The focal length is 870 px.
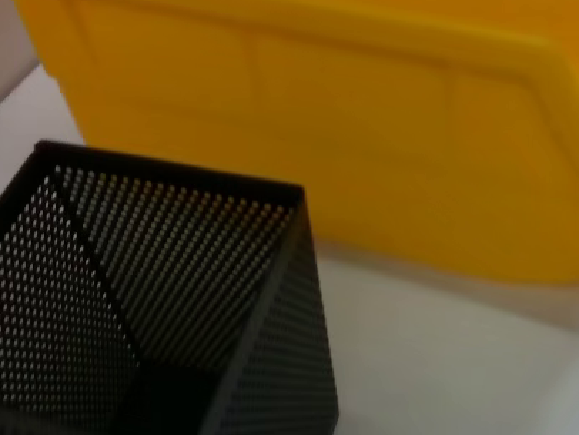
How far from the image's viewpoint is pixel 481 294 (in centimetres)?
30.8

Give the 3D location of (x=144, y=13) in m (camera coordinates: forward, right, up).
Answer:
(0.264, -0.043, 0.060)

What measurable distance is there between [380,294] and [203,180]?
11.9 centimetres

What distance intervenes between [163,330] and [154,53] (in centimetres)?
8.7

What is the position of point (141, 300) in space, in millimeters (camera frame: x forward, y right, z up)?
(264, -45, -25)

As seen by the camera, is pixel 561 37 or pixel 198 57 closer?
pixel 198 57

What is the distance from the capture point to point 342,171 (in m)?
0.288

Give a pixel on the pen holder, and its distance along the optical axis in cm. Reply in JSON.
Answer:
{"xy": [150, 382], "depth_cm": 29.0}

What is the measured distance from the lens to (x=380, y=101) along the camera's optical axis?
25.3cm

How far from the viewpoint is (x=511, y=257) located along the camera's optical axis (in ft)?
0.952

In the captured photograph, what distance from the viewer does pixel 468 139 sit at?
251 mm

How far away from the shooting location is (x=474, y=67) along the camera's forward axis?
8.96 inches

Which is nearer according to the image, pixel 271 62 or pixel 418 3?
pixel 271 62

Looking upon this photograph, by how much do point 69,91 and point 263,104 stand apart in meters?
0.080

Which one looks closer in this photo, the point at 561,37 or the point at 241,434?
the point at 241,434

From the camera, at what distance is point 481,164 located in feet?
0.845

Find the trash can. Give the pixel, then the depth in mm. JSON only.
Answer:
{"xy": [348, 97], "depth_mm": 257}

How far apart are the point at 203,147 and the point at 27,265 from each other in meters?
0.101

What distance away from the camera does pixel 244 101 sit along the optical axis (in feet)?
0.916
